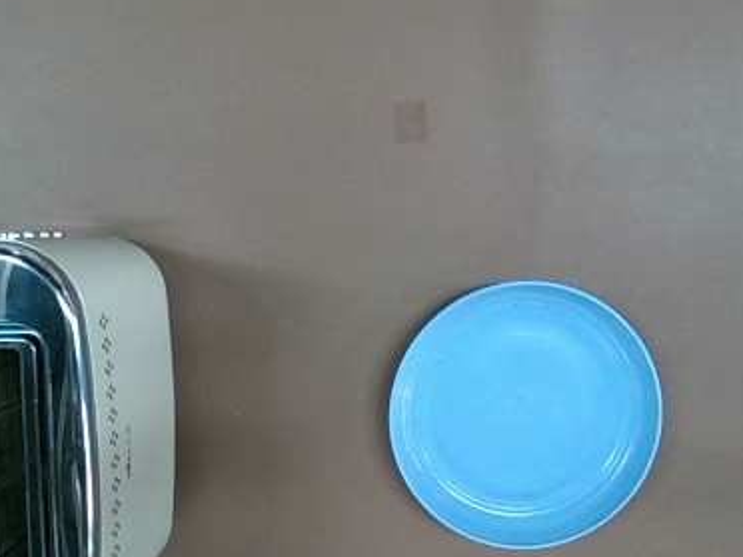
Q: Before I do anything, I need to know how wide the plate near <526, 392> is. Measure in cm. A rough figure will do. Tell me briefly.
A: For the plate near <526, 392>, the width is 20 cm.
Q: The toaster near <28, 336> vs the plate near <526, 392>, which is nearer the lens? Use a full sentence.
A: Of the toaster near <28, 336> and the plate near <526, 392>, the lower depth value goes to the toaster.
